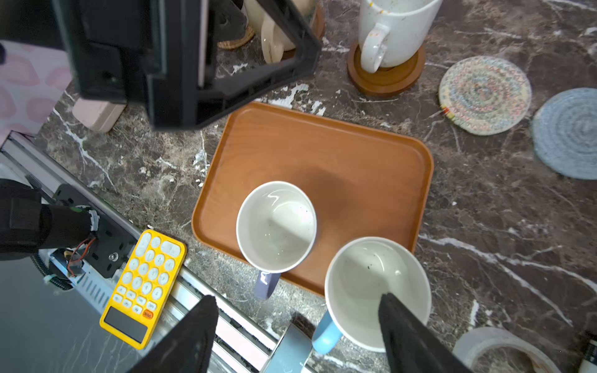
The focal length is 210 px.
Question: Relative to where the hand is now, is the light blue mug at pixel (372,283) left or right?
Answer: right

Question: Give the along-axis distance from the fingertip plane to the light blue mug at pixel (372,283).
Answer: 0.119 m

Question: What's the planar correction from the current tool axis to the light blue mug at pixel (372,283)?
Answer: right by 0.096 m / down by 0.131 m

